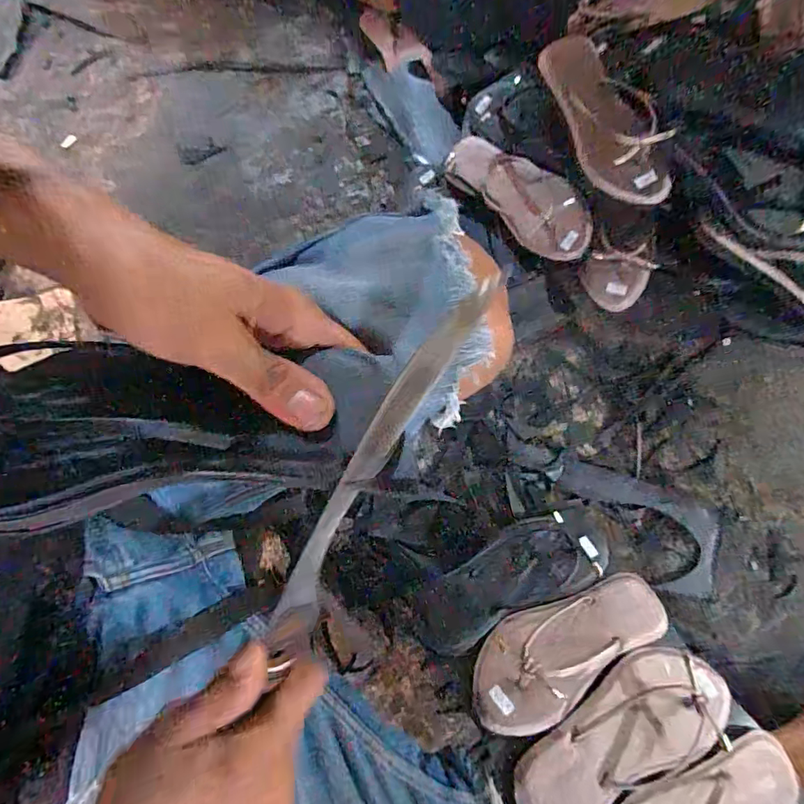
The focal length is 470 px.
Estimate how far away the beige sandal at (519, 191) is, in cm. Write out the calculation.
Endpoints: (462, 139), (586, 252)
Physical size ≈ 22.7 cm
Size in the image = √((586 - 462)² + (252 - 139)²) = 168 px
Distance = focal length × physical size / size in the image = 470 × 22.7 / 168 = 63.5 cm
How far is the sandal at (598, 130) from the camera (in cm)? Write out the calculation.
Endpoints: (547, 45), (663, 201)
Physical size ≈ 24.1 cm
Size in the image = √((663 - 547)² + (201 - 45)²) = 194 px
Distance = focal length × physical size / size in the image = 470 × 24.1 / 194 = 58.4 cm
